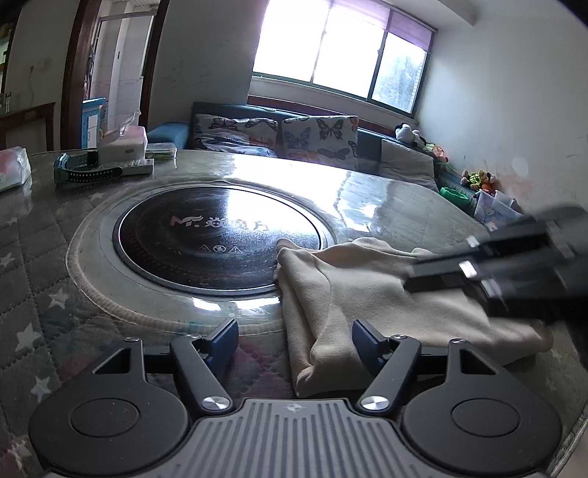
pixel 345,75 camera distance	251.0 cm
depth at pixel 256,218	32.6 cm
pixel 200,400 vs pixel 177,91 closest	pixel 200,400
excess range of pixel 340,140 relative to pixel 122,319	180.9 cm
camera-to-pixel 507,240 distance	11.0 cm
